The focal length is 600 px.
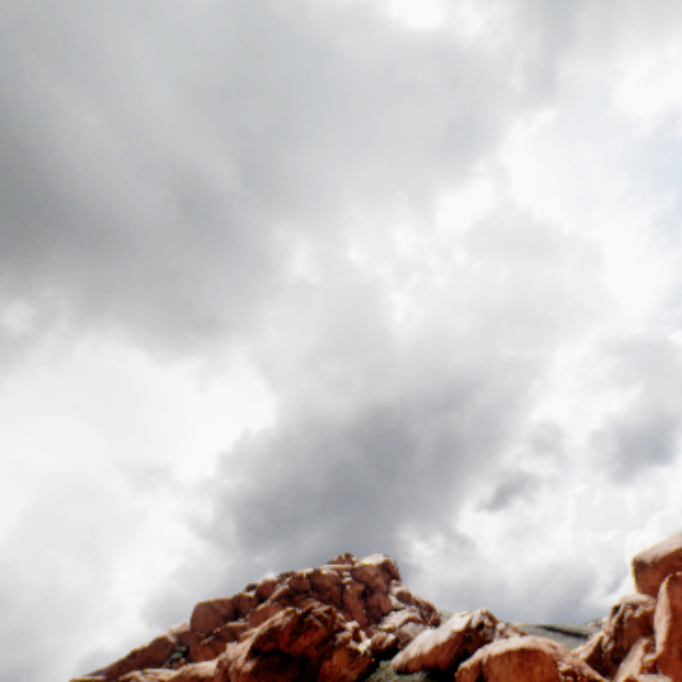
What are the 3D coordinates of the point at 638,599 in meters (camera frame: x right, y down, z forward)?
(36.92, 31.91, 68.56)

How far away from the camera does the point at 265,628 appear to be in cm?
5489

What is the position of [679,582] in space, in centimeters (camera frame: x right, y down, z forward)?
(3521, 2506, 5704)

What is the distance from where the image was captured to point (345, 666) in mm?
47757

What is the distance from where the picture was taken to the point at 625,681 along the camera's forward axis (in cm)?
4393

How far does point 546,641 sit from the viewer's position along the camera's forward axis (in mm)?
41009

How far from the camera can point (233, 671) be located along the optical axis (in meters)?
54.2

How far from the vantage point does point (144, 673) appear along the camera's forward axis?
65949mm

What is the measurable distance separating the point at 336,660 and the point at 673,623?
108 ft

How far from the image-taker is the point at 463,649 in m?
39.3

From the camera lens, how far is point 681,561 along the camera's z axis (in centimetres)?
6738

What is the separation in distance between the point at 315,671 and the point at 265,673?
164 inches

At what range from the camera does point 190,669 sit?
64.6 metres

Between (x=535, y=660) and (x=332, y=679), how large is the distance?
20847 millimetres

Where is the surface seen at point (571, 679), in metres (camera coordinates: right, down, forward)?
(13.69, 19.94, 33.13)
